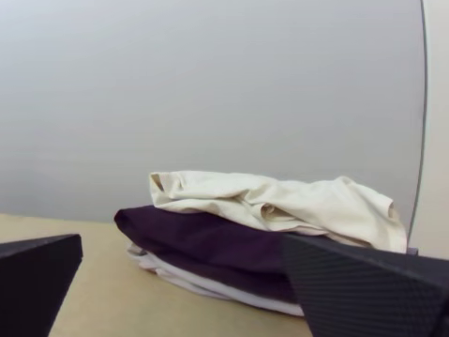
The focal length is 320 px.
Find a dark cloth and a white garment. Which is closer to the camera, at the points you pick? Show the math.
Dark cloth: at (217, 248), depth ~ 34.0 cm
White garment: at (338, 209), depth ~ 30.0 cm
Depths: 30.0 < 34.0
Closer to the camera: white garment
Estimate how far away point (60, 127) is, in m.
0.68
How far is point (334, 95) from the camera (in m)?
0.65
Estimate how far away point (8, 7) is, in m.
0.63
